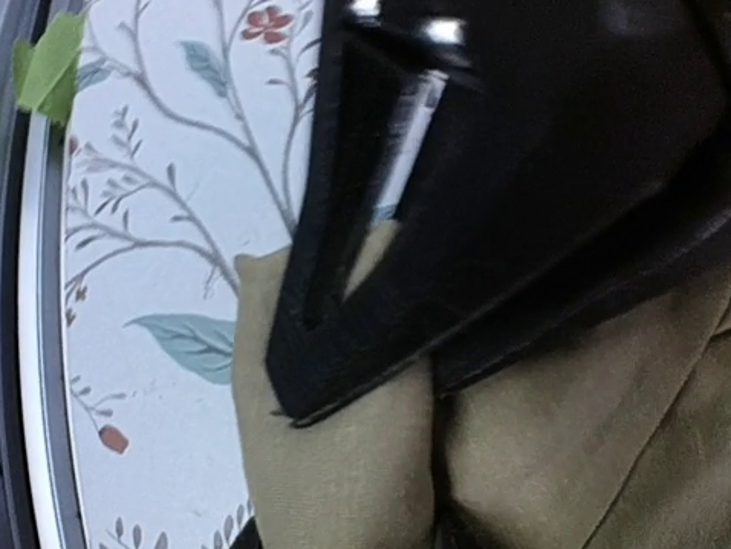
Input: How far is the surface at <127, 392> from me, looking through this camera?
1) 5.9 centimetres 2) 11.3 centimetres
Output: 2)
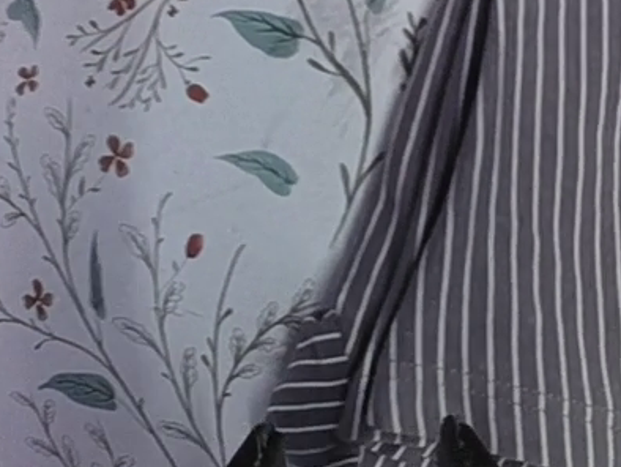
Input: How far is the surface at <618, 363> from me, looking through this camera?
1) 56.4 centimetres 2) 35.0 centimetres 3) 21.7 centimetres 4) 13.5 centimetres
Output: 4)
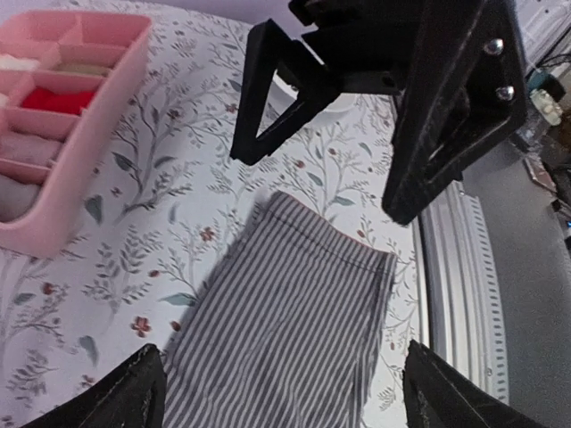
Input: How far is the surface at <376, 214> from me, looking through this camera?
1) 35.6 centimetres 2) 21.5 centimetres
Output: 1)
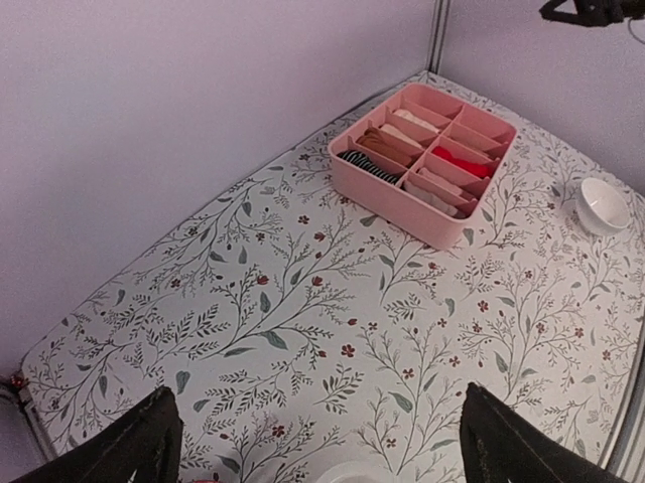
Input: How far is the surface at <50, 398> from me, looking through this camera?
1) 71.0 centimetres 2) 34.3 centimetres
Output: 2)
